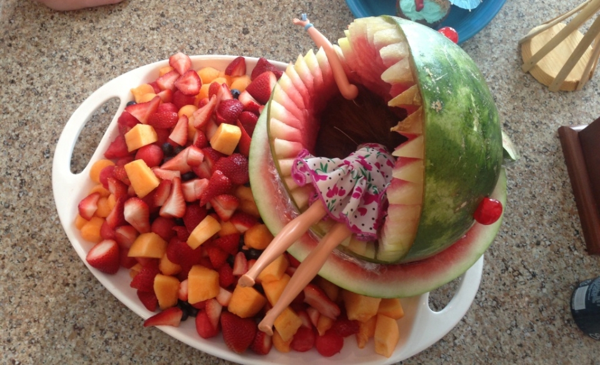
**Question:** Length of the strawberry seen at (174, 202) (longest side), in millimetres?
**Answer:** 36 mm

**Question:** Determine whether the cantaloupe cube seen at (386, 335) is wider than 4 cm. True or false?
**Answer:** false

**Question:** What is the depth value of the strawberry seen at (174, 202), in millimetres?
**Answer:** 530 mm

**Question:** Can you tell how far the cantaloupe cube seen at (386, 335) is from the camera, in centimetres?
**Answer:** 51.2 cm

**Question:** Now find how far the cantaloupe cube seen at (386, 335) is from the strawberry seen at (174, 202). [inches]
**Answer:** 8.6 in

